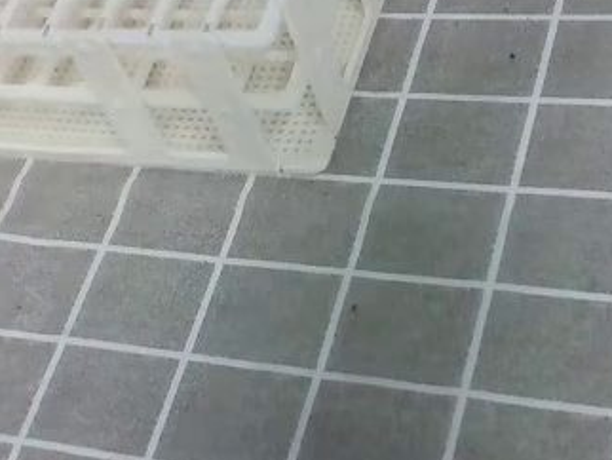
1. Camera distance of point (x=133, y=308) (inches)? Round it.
16 in
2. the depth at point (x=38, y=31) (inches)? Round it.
15 in
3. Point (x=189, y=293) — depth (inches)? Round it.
15 in
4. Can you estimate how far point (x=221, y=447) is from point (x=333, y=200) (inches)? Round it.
4 in
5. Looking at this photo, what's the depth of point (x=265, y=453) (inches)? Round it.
14 in
